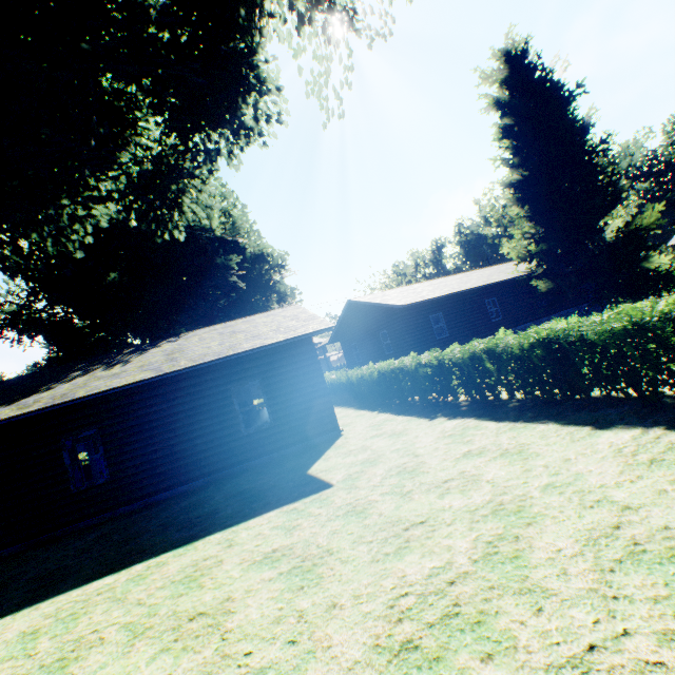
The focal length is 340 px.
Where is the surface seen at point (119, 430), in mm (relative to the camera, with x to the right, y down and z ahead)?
(-6670, 2859, 10336)

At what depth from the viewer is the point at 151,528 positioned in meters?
7.92

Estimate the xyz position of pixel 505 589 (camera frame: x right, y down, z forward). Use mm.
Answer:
(1539, 2301, 3088)

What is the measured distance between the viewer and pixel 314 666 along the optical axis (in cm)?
290

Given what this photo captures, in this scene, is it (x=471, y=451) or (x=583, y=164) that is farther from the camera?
(x=583, y=164)

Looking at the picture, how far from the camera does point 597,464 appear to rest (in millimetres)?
4723

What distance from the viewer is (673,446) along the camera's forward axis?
4.58m

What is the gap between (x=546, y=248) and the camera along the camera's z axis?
21906 mm

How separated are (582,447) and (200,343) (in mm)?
11758

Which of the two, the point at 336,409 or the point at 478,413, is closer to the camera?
the point at 478,413

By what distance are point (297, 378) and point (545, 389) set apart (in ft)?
23.9

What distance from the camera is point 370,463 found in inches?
305

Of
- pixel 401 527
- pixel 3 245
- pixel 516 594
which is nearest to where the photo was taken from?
pixel 516 594

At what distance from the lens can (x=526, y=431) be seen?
6.75 meters

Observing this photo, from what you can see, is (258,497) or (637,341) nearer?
(637,341)

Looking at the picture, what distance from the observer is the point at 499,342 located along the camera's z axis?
8.81 metres

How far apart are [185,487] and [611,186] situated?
94.8 ft

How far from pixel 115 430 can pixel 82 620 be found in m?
6.48

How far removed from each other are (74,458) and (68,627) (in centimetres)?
1117

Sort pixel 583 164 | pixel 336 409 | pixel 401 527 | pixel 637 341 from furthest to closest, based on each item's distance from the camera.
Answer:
1. pixel 583 164
2. pixel 336 409
3. pixel 637 341
4. pixel 401 527

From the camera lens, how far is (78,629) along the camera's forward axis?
461 centimetres

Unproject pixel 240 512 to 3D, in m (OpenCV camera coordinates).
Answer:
(-2.06, 3.72, 7.20)

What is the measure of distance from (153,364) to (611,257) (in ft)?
81.6
